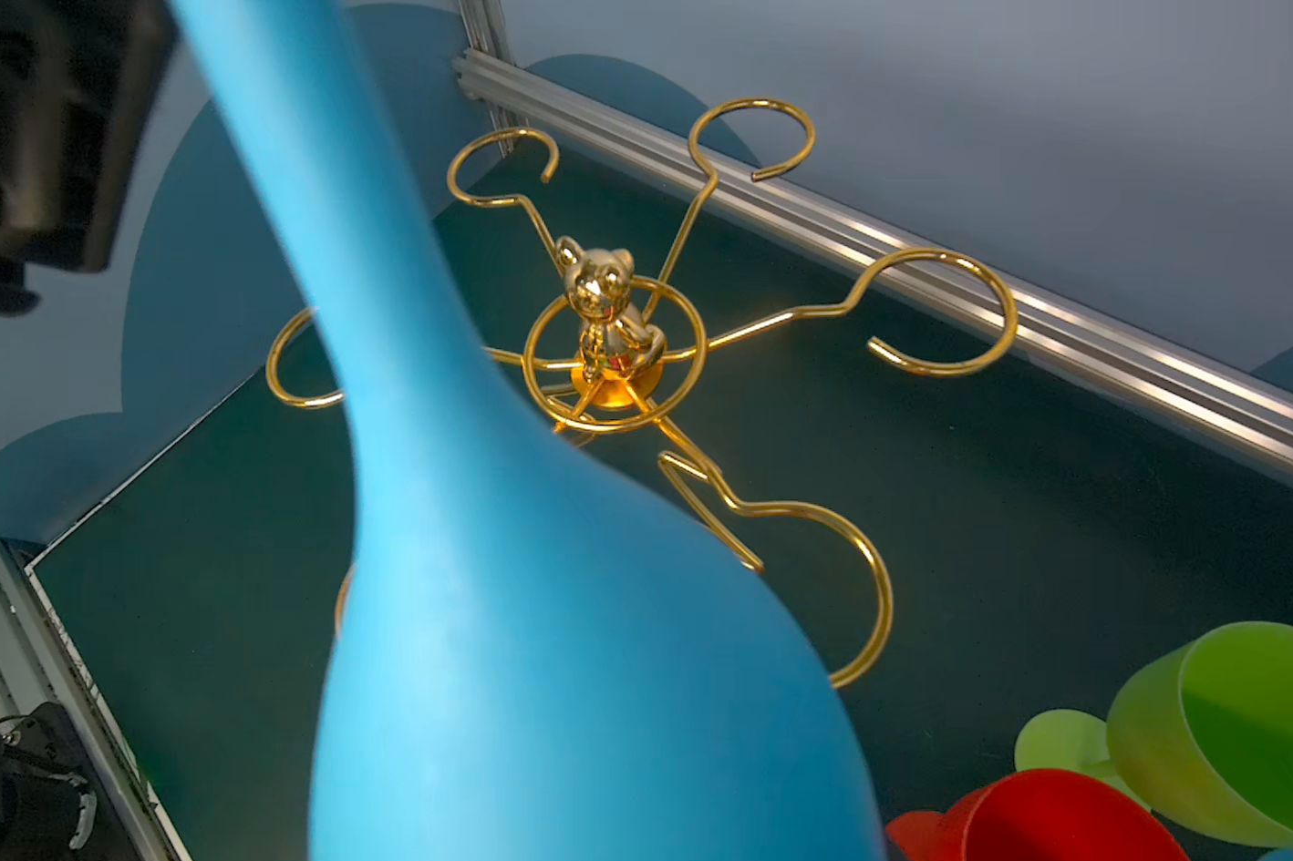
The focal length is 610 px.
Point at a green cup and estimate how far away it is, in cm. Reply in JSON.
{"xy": [1259, 734], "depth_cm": 29.6}
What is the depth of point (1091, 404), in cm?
50.2
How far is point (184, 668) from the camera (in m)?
0.525
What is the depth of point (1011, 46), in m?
0.404
